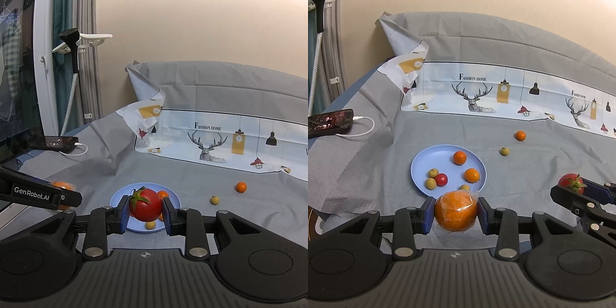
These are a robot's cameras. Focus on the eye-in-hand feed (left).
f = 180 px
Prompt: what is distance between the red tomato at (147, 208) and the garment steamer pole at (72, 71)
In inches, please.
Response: ~40.3 inches

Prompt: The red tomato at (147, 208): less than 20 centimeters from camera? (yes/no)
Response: yes

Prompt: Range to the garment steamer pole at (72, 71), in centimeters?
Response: ~87.0 centimeters

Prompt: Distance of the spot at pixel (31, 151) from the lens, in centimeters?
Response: ~44.5 centimeters

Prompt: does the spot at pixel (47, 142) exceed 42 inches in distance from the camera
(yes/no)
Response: no

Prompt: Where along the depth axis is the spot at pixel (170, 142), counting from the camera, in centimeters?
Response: ~87.9 centimeters

